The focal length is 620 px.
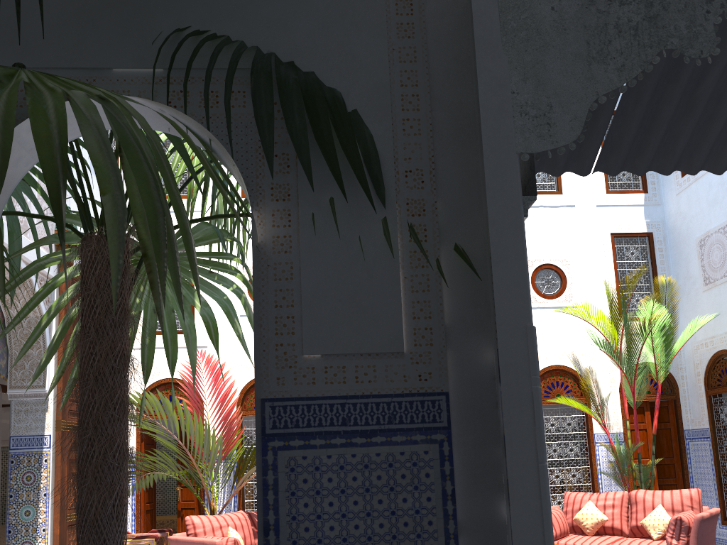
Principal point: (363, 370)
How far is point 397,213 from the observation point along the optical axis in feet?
5.38

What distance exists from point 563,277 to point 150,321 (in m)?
4.86

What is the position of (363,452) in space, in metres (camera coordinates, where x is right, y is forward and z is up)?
(0.00, 1.54, -0.20)

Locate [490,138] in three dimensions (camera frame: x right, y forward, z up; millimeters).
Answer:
(281, 1379, 514)

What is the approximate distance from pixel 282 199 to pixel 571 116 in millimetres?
727

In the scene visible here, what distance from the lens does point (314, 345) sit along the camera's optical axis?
156cm

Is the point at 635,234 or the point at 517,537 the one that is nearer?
the point at 517,537

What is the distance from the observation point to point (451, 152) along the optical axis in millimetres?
1690

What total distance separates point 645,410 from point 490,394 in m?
5.50

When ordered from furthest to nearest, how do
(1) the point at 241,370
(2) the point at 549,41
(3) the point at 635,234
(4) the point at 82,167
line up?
(3) the point at 635,234
(1) the point at 241,370
(4) the point at 82,167
(2) the point at 549,41

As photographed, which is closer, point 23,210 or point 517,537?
point 517,537

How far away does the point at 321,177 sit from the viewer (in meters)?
1.63

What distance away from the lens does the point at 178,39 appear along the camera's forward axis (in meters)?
1.66

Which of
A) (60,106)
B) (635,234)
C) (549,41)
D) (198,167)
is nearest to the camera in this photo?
(60,106)

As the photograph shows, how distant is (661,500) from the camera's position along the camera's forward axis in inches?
193

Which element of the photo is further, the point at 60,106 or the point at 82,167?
the point at 82,167

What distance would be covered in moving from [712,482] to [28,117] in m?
6.44

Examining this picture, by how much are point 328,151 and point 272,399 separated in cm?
63

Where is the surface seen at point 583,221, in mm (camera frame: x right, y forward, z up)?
(2355, 6666, 1605)

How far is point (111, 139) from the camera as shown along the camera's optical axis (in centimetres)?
204

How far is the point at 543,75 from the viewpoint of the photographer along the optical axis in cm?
141

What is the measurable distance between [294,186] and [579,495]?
4.57 meters

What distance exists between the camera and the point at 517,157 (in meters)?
1.38
